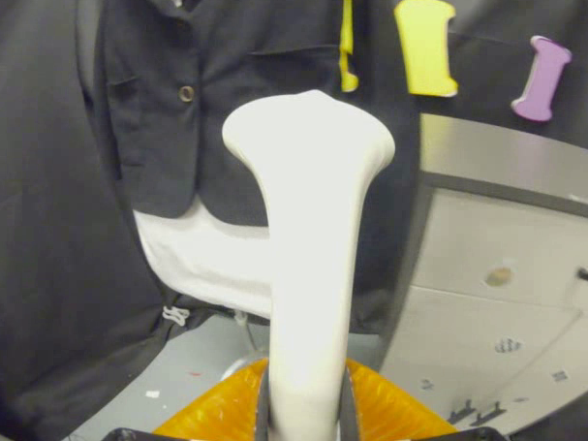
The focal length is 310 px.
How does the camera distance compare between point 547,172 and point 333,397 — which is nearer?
point 333,397

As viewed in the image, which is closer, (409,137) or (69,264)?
(409,137)

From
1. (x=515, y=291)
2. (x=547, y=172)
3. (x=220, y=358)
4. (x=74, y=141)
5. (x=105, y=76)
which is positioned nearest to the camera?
(x=547, y=172)

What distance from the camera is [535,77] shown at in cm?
52.9

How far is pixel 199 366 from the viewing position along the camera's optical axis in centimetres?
124.5

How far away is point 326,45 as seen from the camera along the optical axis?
0.286 m

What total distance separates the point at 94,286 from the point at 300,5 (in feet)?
4.165

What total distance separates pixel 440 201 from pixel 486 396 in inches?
21.54

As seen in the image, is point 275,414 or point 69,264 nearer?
point 275,414

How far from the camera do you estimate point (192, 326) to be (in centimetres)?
147.8

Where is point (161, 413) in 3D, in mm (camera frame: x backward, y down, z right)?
(-970, 909, -576)

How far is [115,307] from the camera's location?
1166 millimetres

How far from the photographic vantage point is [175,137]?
0.375m

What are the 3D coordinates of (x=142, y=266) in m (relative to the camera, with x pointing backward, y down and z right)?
(-1.268, 0.223, -0.679)

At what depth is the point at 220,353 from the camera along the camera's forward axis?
1334 mm

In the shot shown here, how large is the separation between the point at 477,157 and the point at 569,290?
233 millimetres

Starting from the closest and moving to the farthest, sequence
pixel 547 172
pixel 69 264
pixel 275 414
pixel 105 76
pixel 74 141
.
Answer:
1. pixel 275 414
2. pixel 547 172
3. pixel 105 76
4. pixel 74 141
5. pixel 69 264

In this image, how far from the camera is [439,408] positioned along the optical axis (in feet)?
1.779

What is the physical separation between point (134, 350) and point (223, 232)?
127.5 cm

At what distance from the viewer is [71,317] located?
960 millimetres

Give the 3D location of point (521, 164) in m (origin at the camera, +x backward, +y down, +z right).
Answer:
(-0.278, -0.078, 0.255)

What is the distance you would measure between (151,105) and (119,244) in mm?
964

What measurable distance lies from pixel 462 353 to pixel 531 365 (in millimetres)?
156
